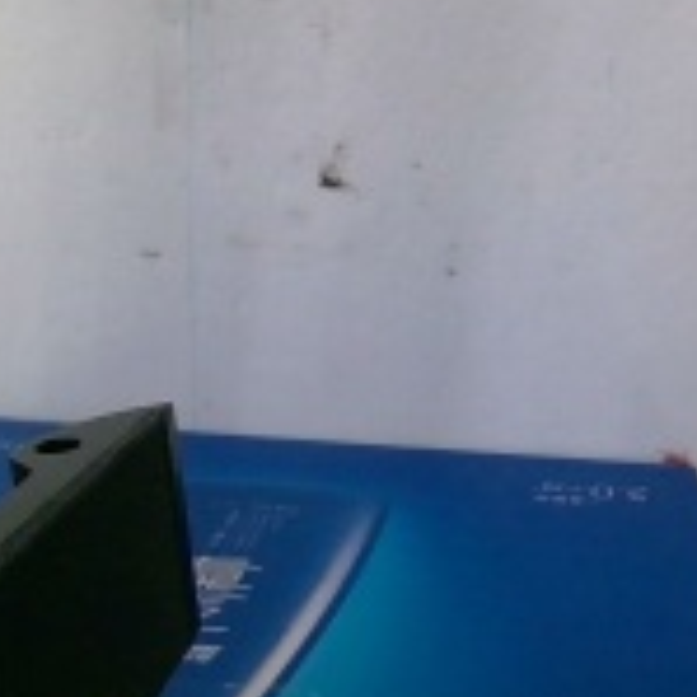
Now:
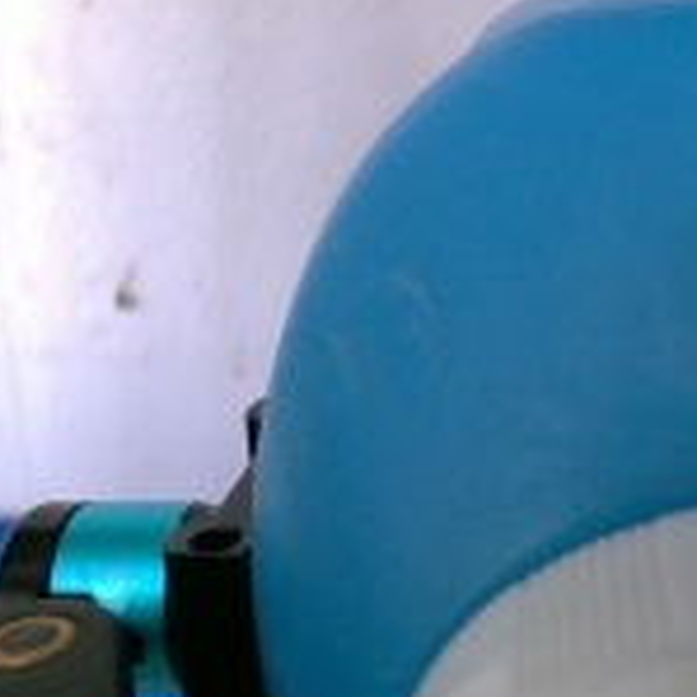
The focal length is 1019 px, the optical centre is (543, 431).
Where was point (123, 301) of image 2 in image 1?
[329, 181]
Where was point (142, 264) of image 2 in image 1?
[355, 138]
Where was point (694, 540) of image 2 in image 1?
out of view
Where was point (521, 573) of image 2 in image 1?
out of view
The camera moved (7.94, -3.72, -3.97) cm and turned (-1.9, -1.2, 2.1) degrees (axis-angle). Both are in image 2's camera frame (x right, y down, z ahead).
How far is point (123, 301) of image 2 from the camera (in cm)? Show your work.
Match in image 1: (329, 181)
Lens distortion: small
Corrected for the turn = (329, 181) rotated by (1.9, 1.2, -2.1) degrees = (340, 154)
Parallax in x = 340 - 123 = 217 px
Pixels from centre = 340 - 543 = -203 px
Depth = (focal length * move right - pixels from centre * move ahead) / parallax = (1019 * 7.94 - (-203) * (-3.97)) / 217 = (8090.86 - 805.91) / 217 = 7284.95 / 217 = 33.6 cm
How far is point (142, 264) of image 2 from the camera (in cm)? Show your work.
Match in image 1: (355, 138)
Lens distortion: small
Corrected for the turn = (355, 138) rotated by (1.9, 1.2, -2.1) degrees = (364, 109)
Parallax in x = 364 - 142 = 222 px
Pixels from centre = 364 - 543 = -179 px
Depth = (focal length * move right - pixels from centre * move ahead) / parallax = (1019 * 7.94 - (-179) * (-3.97)) / 222 = (8090.86 - 710.63) / 222 = 7380.23 / 222 = 33.2 cm
